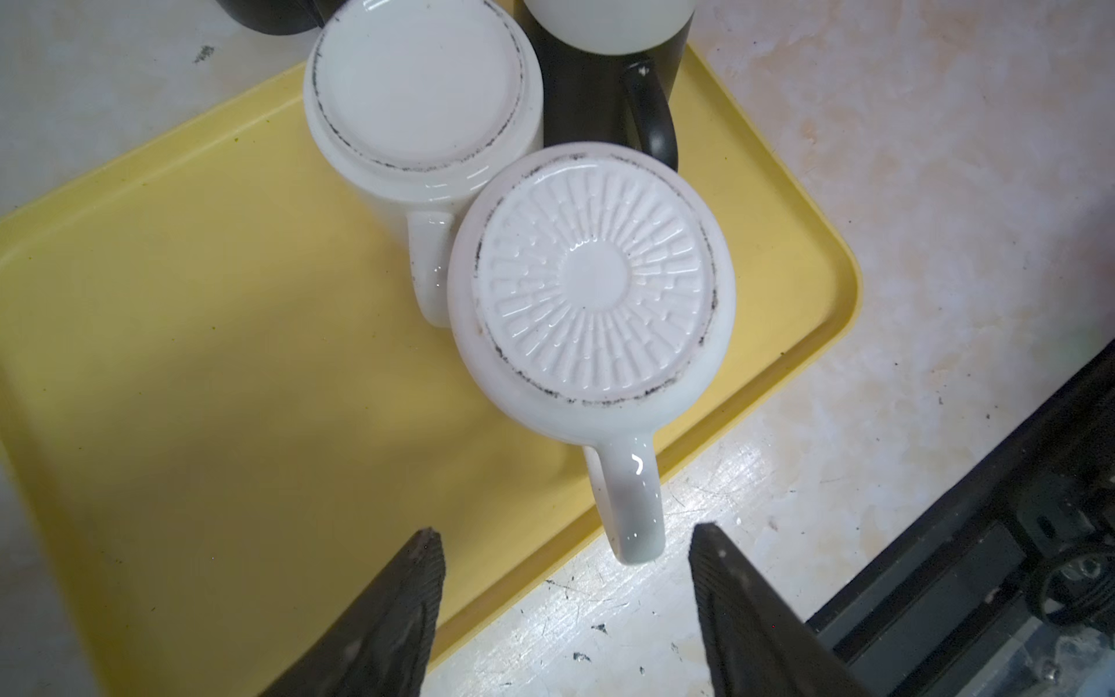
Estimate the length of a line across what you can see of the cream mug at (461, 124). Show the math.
Actual size ≈ 7.3 cm
Endpoints: (356, 190), (540, 75)
Size in pixels = √((540 − 356)² + (190 − 75)²) = 217 px
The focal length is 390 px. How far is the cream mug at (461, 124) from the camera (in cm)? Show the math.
Distance = focal length × actual size ÷ size in pixels = 390 × 7.3 ÷ 217 = 13.1 cm
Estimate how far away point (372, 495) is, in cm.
18.3
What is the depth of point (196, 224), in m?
0.20
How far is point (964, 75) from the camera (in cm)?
24.7
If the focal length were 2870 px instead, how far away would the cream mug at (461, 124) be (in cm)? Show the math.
Distance = focal length × actual size ÷ size in pixels = 2870 × 7.3 ÷ 217 = 96.5 cm
